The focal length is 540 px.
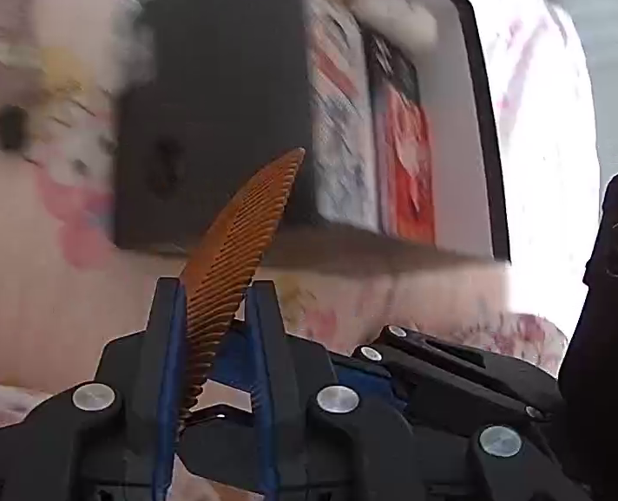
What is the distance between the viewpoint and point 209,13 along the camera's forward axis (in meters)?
0.212

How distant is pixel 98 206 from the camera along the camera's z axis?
217 millimetres

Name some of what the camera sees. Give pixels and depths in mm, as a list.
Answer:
- black box (214, 47): 208 mm
- wooden comb (245, 229): 126 mm

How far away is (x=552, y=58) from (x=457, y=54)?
355mm

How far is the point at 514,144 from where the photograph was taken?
2.050 ft

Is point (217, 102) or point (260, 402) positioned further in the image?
point (217, 102)

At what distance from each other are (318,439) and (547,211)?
0.645 metres

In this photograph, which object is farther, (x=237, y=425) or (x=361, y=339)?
(x=361, y=339)

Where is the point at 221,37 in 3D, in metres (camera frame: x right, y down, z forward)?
(-0.035, -0.088, 0.206)

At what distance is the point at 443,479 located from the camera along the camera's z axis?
0.245 feet

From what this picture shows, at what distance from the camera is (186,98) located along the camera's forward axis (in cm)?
21.3

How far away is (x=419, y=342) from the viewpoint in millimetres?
178

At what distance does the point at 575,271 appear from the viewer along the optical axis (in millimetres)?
666

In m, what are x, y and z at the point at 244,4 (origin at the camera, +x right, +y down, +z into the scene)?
(-0.025, -0.101, 0.202)

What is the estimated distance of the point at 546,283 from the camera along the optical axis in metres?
0.622

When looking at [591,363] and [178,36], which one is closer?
[591,363]

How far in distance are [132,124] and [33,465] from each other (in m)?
0.193

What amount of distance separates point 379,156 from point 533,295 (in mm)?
351
